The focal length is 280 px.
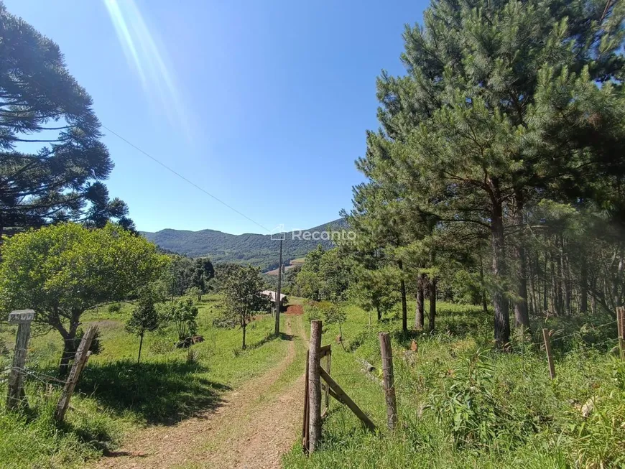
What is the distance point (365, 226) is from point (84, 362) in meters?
9.31

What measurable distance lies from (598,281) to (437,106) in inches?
546

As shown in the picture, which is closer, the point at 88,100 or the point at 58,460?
the point at 58,460

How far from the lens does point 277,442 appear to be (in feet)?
16.8

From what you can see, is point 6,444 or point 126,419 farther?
point 126,419

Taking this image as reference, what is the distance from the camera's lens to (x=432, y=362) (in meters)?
4.71

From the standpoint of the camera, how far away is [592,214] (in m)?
6.23

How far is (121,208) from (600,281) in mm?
31539

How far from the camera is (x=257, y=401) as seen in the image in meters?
7.82

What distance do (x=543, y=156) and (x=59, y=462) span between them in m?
9.83

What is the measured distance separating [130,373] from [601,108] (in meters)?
13.3

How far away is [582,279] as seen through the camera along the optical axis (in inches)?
444

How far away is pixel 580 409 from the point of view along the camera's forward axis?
2.90 meters

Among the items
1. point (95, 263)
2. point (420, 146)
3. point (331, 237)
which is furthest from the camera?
point (331, 237)

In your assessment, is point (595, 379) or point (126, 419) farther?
point (126, 419)

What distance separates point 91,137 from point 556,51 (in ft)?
83.1

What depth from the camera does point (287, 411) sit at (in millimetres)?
6809

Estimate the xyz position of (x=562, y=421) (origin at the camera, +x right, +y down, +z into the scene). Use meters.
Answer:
(2.62, 1.96, 2.97)

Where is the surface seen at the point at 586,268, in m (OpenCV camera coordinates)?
(9.94, 1.25, 10.28)

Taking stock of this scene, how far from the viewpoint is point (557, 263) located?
52.7 feet

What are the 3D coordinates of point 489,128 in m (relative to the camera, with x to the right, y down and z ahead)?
(3.72, -2.23, 5.95)

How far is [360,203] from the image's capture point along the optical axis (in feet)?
48.4

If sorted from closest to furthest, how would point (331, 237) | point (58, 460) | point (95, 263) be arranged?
point (58, 460), point (95, 263), point (331, 237)
